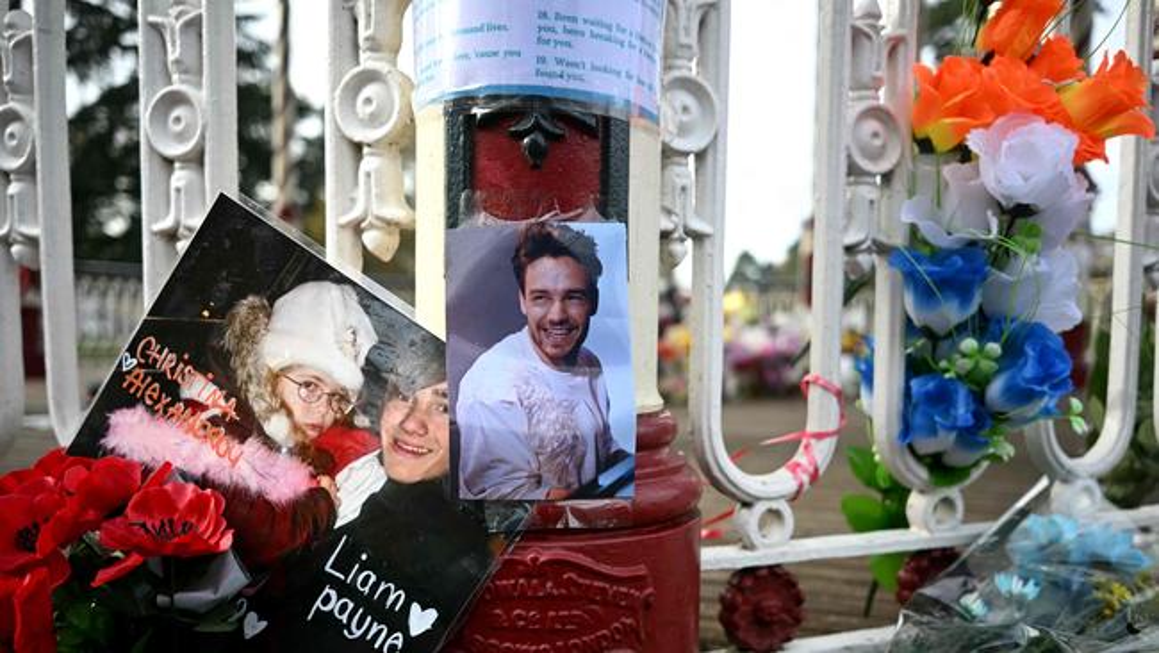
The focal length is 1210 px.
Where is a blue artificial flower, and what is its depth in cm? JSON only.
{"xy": [1074, 545], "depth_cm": 85.8}
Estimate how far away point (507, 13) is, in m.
0.619
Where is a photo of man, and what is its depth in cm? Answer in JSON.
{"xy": [546, 375], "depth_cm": 63.6}
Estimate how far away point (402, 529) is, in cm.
64.3
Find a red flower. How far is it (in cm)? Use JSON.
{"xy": [164, 527], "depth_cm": 59.2}
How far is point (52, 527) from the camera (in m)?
0.589
